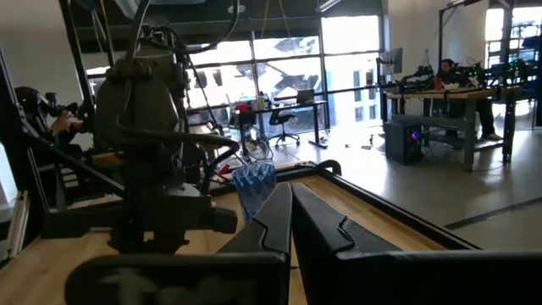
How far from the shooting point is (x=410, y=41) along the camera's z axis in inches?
177.25

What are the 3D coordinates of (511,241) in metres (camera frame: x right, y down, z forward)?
(1.555, 0.582, 1.759)

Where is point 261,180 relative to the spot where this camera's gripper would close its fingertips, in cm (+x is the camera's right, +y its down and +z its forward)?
(-2.7, 3.8, 42.7)

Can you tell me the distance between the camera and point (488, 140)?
3.279 metres

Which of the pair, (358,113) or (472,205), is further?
(358,113)

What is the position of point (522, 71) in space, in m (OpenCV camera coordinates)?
(2.852, -0.890, 3.077)

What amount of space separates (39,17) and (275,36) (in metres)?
3.225

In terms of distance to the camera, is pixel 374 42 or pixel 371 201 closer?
pixel 371 201

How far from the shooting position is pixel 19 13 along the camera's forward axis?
3184mm

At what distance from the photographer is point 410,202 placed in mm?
2444

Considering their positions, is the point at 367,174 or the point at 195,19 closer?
the point at 367,174

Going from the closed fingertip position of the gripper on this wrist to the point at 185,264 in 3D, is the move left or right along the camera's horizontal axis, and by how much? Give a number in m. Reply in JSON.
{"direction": "left", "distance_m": 0.021}

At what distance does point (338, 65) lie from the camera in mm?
5036

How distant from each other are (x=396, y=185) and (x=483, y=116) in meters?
1.574

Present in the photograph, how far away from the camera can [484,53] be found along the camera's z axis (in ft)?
12.677

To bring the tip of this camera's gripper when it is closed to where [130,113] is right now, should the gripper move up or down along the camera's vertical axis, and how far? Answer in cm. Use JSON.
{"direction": "up", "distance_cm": 5.0}

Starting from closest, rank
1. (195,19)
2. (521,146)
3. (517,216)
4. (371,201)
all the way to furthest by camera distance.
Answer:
(371,201) → (517,216) → (521,146) → (195,19)

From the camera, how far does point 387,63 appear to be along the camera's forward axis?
418.5cm

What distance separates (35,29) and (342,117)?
15.231ft

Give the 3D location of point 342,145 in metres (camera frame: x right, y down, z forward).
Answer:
(1.257, -0.095, 4.773)

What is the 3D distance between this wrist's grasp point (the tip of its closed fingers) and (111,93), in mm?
197

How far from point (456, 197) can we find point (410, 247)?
2472 millimetres

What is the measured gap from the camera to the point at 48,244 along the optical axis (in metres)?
0.583

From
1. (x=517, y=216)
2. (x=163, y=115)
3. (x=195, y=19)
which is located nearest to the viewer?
(x=163, y=115)

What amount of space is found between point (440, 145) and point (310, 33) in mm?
2839

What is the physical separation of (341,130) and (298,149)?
976mm

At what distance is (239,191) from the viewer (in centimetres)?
54.2
